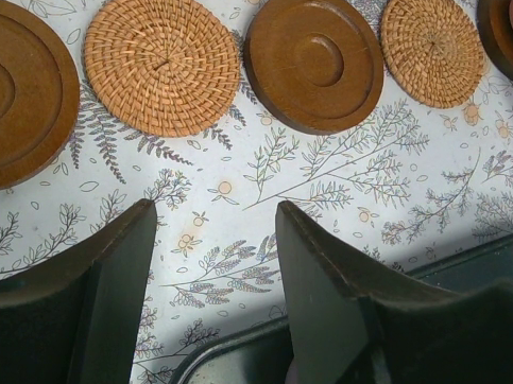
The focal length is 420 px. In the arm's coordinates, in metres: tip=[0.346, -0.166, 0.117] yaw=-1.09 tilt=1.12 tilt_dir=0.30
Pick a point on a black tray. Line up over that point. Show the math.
Black tray: at (237, 369)
Going straight down, the gripper lands at: (157, 223)
Error right in the picture ≈ 0.051 m
Error up in the picture ≈ -0.085 m
Picture right, in the arm's axes = (cos(yaw), sin(yaw)) = (cos(-1.09), sin(-1.09)) = (0.462, -0.887)
Picture up, in the arm's axes = (-sin(yaw), cos(yaw)) = (0.887, 0.462)
Move = error right · picture right + error up · picture up = 0.051 · (0.462, -0.887) + (-0.085) · (0.887, 0.462) = (-0.052, -0.085) m
New position = tip + move = (0.346, -0.166) + (-0.052, -0.085) = (0.294, -0.251) m
Distance to move = √((-0.052)² + (-0.085)²) = 0.100 m
Lined up before the move (within 0.02 m)? 0.100 ≥ 0.02, so no
